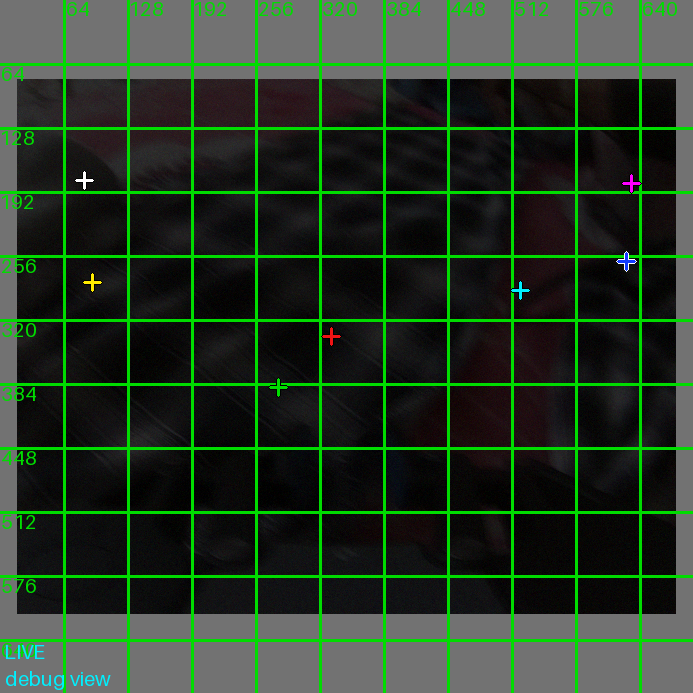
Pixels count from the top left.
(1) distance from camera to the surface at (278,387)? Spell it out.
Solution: Eighteen centimetres
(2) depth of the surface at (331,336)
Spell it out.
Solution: Twenty centimetres
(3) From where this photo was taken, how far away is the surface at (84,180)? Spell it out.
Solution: Twenty-two centimetres
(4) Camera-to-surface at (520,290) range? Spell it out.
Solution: Twenty-five centimetres
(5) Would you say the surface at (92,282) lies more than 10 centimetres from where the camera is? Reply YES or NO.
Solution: YES
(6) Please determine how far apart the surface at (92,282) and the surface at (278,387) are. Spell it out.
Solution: Fourteen centimetres
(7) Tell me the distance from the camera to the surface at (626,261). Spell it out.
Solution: Twenty-six centimetres
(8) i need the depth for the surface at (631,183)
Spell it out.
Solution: Thirty-two centimetres
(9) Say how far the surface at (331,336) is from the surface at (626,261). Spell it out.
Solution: Twenty-six centimetres
